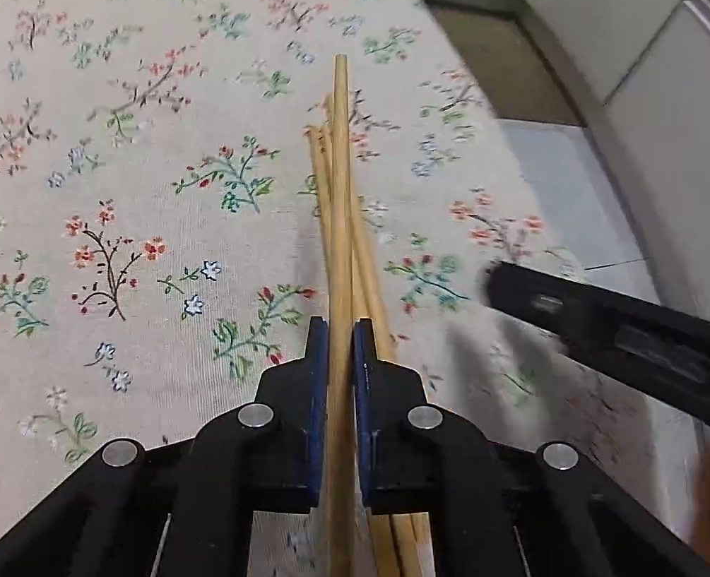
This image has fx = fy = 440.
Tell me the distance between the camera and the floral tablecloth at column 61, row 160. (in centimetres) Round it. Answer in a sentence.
The distance between the lens and the floral tablecloth at column 61, row 160 is 19 cm.
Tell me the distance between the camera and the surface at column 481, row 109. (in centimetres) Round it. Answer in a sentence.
The distance between the lens and the surface at column 481, row 109 is 27 cm.
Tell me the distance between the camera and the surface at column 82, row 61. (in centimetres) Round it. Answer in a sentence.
The distance between the lens and the surface at column 82, row 61 is 21 cm.
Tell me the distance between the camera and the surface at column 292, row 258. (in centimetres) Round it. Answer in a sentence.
The distance between the lens and the surface at column 292, row 258 is 20 cm.
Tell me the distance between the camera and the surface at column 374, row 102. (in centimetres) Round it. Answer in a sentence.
The distance between the lens and the surface at column 374, row 102 is 25 cm.
